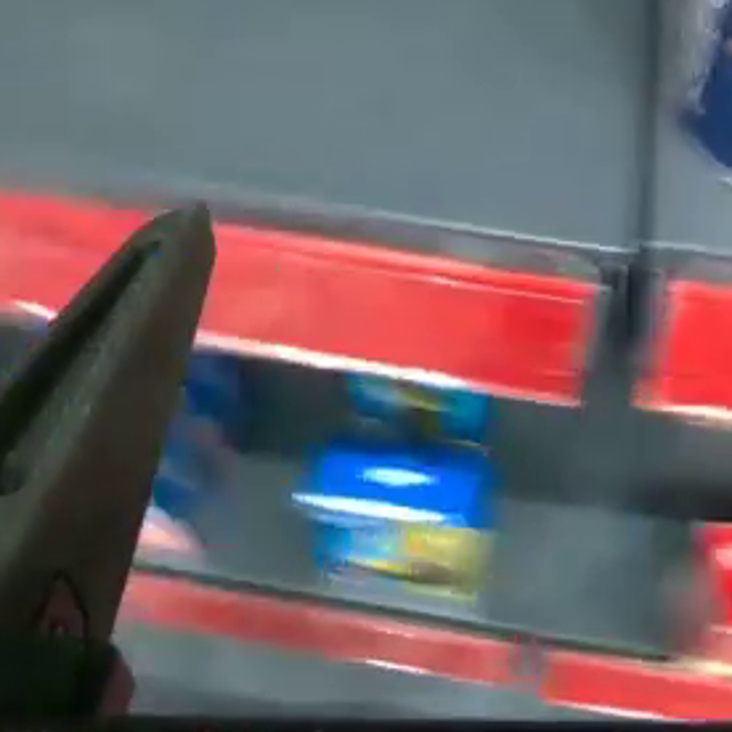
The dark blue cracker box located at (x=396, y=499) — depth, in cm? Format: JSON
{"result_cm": 48.6}
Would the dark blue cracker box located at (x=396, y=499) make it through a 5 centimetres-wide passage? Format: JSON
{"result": false}
